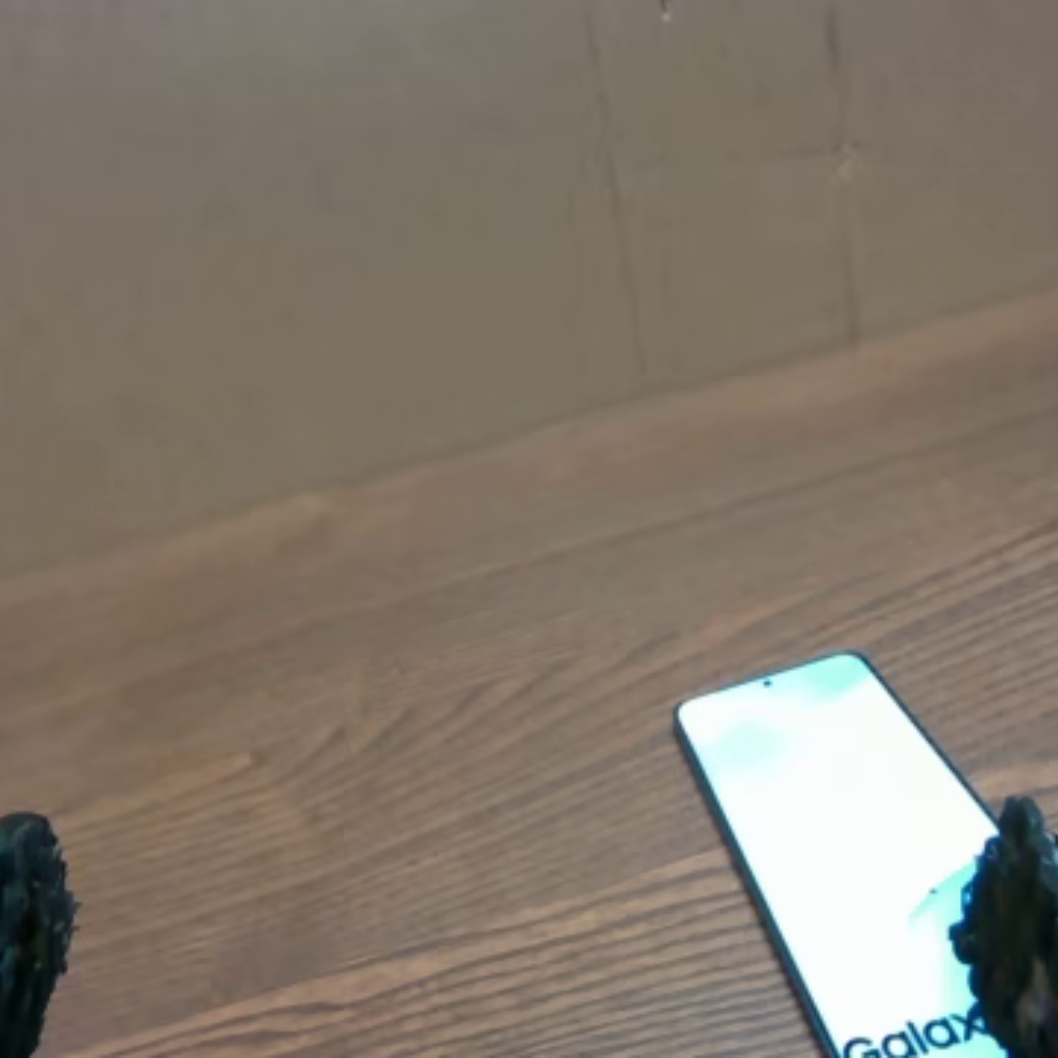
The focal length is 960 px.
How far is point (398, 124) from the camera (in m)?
0.549
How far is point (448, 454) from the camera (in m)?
0.638
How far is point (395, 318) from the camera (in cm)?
59.7
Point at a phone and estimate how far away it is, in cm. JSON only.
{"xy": [847, 809], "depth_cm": 30.2}
